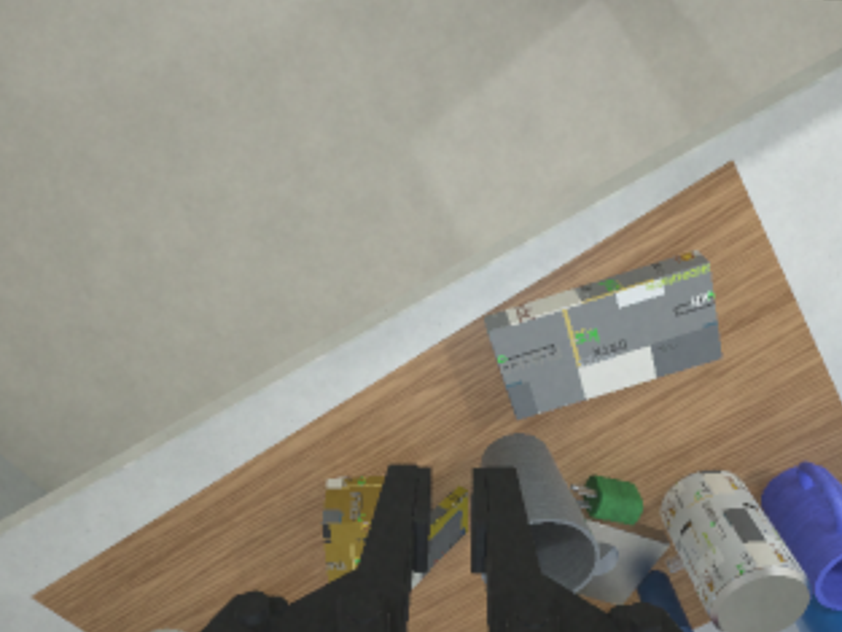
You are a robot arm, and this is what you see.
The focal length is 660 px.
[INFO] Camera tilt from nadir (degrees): 27
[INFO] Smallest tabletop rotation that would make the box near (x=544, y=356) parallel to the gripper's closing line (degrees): 19
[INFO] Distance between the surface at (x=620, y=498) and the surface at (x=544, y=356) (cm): 14.7
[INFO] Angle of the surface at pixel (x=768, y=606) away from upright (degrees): 90
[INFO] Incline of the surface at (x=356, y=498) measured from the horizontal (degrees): 90
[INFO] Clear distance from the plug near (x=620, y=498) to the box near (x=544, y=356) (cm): 8.3
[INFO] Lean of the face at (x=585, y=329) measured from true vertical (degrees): 90
